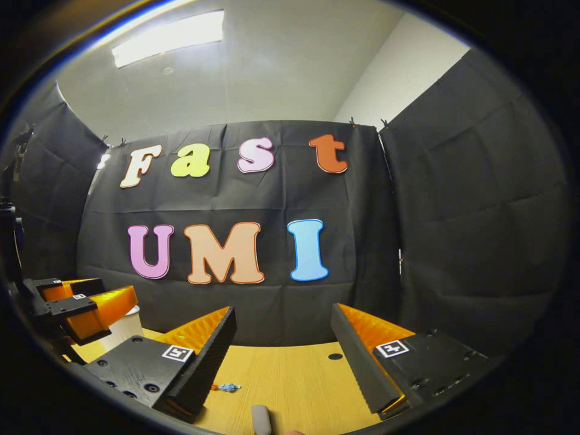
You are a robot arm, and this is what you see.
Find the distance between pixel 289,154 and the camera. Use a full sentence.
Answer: Seen from the camera, pixel 289,154 lies at a depth of 93.7 centimeters.
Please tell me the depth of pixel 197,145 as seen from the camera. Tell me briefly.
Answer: The camera depth at pixel 197,145 is 93.4 centimeters.
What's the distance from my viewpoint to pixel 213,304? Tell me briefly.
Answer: Pixel 213,304 sits 68.7 centimeters from the camera.
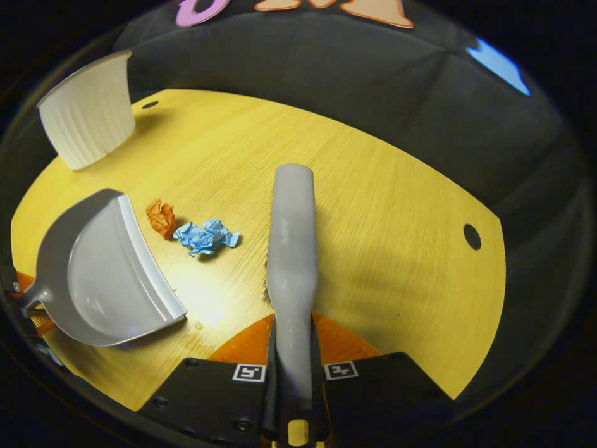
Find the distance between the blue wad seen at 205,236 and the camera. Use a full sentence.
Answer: Seen from the camera, the blue wad seen at 205,236 lies at a depth of 18.6 centimeters.
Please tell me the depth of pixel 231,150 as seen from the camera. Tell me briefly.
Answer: The camera depth at pixel 231,150 is 28.3 centimeters.
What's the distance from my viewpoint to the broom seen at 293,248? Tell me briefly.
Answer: The broom seen at 293,248 sits 11.9 centimeters from the camera.
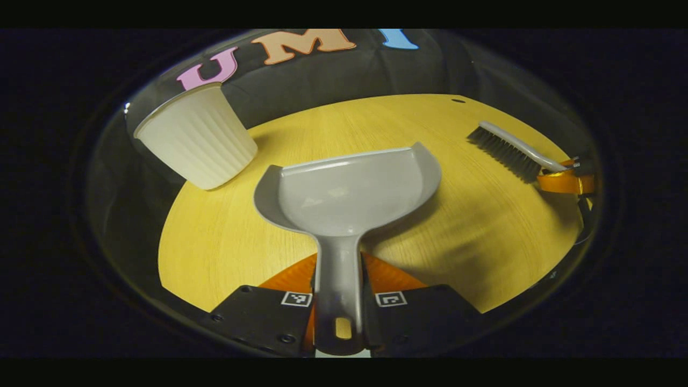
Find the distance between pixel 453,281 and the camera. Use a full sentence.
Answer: Seen from the camera, pixel 453,281 lies at a depth of 10.4 centimeters.
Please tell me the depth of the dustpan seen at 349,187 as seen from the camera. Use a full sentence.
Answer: The camera depth at the dustpan seen at 349,187 is 19.5 centimeters.
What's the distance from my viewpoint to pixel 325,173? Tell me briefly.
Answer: Pixel 325,173 sits 21.6 centimeters from the camera.
